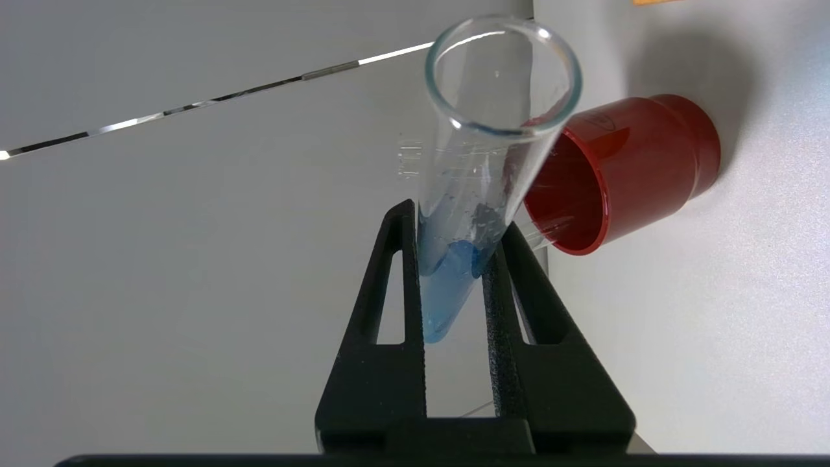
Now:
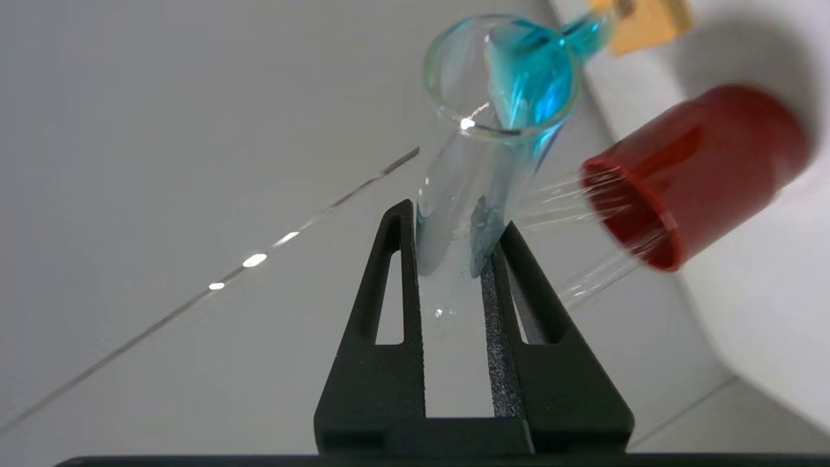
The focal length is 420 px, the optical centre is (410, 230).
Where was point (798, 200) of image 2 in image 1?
[683, 219]
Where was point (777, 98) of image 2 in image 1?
[708, 120]
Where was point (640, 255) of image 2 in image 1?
[547, 235]
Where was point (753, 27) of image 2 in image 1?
[717, 45]
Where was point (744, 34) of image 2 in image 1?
[705, 50]
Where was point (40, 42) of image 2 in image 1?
out of view
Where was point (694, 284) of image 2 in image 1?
[559, 280]
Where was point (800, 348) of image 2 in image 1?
[627, 348]
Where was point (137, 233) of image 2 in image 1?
out of view
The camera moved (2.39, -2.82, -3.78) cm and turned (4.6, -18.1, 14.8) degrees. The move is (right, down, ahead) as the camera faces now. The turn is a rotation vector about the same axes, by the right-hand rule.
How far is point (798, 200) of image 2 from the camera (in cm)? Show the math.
Match in image 1: (683, 219)
Lens distortion: small
Corrected for the turn = (683, 219) rotated by (-4.6, 18.1, -14.8) degrees = (913, 142)
Shift in x = 913 − 798 = 115 px
Pixels from centre = 913 − 410 = 503 px
Depth = (focal length × move right − pixels from centre × move ahead) / shift = (420 × 2.39 − 503 × (-3.78)) / 115 = (1003.8 − (-1901.34)) / 115 = 2905.14 / 115 = 25.3 cm
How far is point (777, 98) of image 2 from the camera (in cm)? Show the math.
Match in image 1: (708, 120)
Lens distortion: small
Corrected for the turn = (708, 120) rotated by (-4.6, 18.1, -14.8) degrees = (905, 10)
Shift in x = 905 − 777 = 128 px
Pixels from centre = 905 − 410 = 495 px
Depth = (focal length × move right − pixels from centre × move ahead) / shift = (420 × 2.39 − 495 × (-3.78)) / 128 = (1003.8 − (-1871.1)) / 128 = 2874.9 / 128 = 22.5 cm
